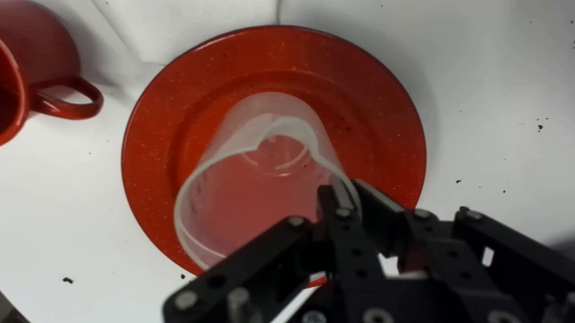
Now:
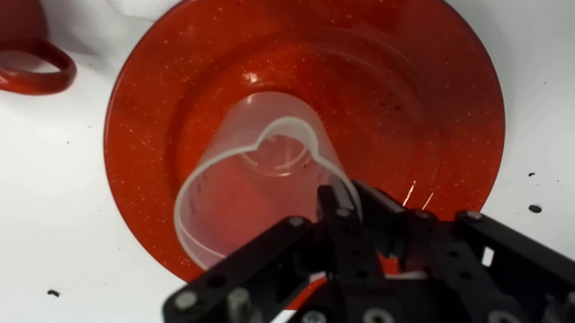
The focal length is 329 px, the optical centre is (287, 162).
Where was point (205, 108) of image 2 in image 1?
[200, 128]
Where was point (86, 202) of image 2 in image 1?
[101, 202]
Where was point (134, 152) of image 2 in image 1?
[144, 161]
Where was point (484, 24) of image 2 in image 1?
[411, 68]
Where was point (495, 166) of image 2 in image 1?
[421, 174]
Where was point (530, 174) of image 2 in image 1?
[457, 181]
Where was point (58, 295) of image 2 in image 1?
[72, 282]
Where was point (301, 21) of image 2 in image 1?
[271, 67]
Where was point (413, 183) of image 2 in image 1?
hidden
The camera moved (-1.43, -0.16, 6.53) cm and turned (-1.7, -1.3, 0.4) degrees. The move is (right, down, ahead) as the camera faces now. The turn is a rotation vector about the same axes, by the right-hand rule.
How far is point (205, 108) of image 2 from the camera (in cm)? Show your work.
Match in image 1: (200, 128)
Lens distortion: small
Corrected for the turn = (200, 128) rotated by (1.7, 1.3, -0.4) degrees = (207, 119)
Disparity in y = 119 − 108 = 11 px
Pixels from centre = 119 − 162 = -43 px
Depth = (focal length × move down − pixels from centre × move ahead) ÷ disparity = (329 × (-0.16) − (-43) × 6.53) ÷ 11 = (-52.64 − (-280.79)) ÷ 11 = 228.15 ÷ 11 = 20.7 cm
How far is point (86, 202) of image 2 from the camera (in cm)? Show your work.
Match in image 1: (101, 202)
Lens distortion: small
Corrected for the turn = (101, 202) rotated by (1.7, 1.3, -0.4) degrees = (112, 193)
Disparity in x = 112 − 86 = 26 px
Pixels from centre = 112 − 287 = -175 px
Depth = (focal length × move right − pixels from centre × move ahead) ÷ disparity = (329 × (-1.43) − (-175) × 6.53) ÷ 26 = (-470.47 − (-1142.75)) ÷ 26 = 672.28 ÷ 26 = 25.9 cm
